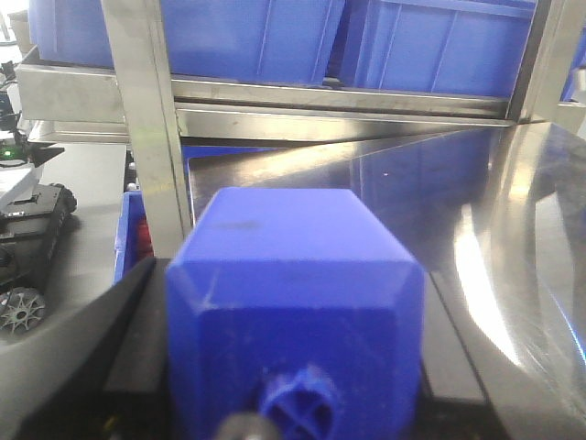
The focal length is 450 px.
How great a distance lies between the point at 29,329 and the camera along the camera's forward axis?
1.251 m

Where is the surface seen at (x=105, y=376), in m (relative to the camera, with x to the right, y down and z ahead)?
(-0.029, 0.030, 0.076)

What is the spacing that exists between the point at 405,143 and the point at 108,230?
1.229m

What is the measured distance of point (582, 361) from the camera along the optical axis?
0.339m

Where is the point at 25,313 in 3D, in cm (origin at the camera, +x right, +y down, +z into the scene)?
(-68.6, 31.1, 123.0)

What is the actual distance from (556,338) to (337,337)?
36.8cm

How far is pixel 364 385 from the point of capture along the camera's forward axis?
2.76 inches

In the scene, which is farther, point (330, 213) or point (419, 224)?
point (419, 224)

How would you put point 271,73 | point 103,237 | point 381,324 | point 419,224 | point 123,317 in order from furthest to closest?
point 103,237 → point 271,73 → point 419,224 → point 123,317 → point 381,324

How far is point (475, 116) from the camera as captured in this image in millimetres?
754

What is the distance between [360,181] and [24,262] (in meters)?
1.101

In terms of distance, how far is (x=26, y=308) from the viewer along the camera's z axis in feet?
4.027

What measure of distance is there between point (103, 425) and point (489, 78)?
2.671 ft

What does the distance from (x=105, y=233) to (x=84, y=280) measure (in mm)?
225

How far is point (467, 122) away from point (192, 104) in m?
0.437

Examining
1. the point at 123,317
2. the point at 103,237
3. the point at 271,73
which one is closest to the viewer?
the point at 123,317

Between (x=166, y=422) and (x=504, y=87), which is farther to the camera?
(x=504, y=87)

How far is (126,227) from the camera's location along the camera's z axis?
91.8cm

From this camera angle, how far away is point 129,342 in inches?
3.39

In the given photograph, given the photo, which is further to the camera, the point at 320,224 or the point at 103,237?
the point at 103,237

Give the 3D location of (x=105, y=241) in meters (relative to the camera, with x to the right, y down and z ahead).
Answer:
(-0.594, 0.147, 1.550)

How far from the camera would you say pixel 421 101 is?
717 millimetres

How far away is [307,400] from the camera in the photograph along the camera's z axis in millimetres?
68
